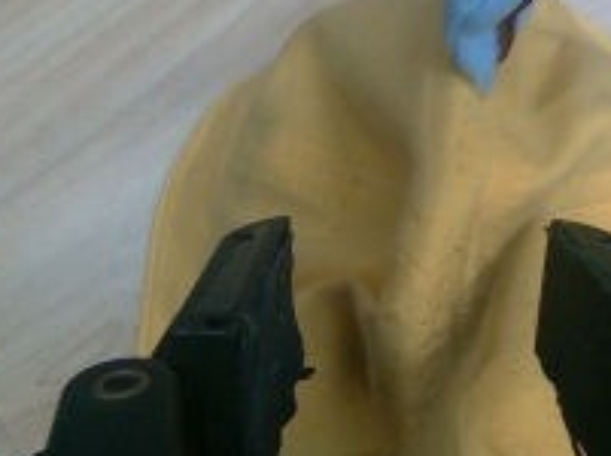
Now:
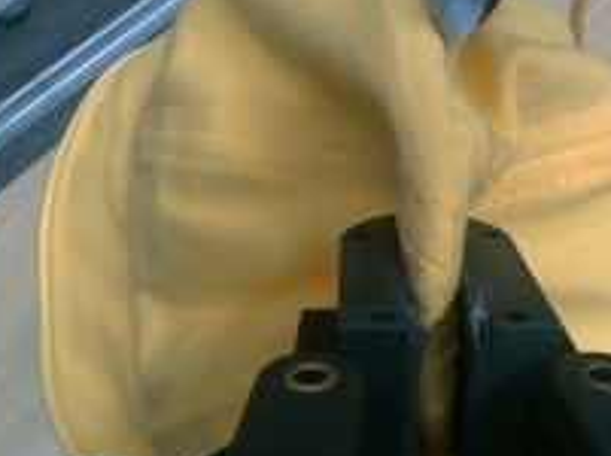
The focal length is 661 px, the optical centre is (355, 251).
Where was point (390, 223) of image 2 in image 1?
moved
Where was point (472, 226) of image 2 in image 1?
moved
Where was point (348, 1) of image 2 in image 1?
moved
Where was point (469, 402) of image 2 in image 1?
on the gripper
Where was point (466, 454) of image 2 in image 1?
on the gripper
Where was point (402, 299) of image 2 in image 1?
on the gripper
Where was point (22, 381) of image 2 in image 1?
out of view
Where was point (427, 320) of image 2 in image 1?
moved
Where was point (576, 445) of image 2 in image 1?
on the gripper
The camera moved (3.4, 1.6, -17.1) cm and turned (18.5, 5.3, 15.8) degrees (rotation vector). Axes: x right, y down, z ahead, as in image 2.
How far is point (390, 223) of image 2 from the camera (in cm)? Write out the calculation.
In image 1: it moved, so can't triangulate
Estimated depth ≈ 11.6 cm
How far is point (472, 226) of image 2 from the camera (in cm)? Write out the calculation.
In image 1: it moved, so can't triangulate
Estimated depth ≈ 11.5 cm
